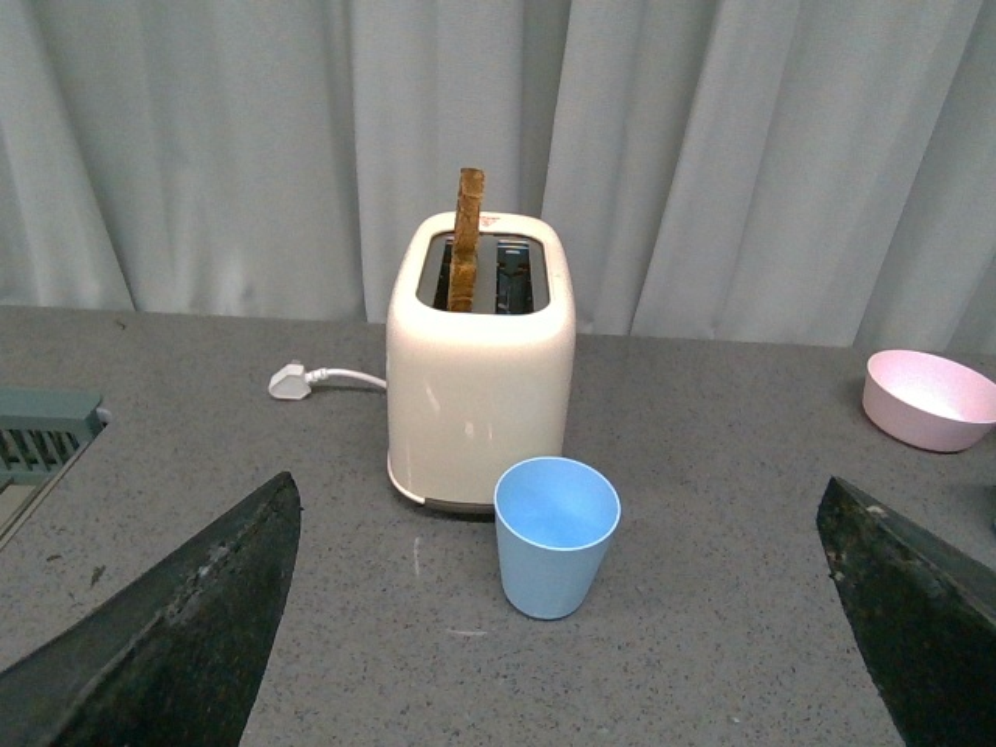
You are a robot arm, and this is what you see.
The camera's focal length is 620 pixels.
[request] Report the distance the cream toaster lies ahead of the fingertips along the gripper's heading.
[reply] Along where the gripper points, the separation between its tips and the cream toaster is 266mm.
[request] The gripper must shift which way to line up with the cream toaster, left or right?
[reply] To line up with the cream toaster, the gripper must shift left.
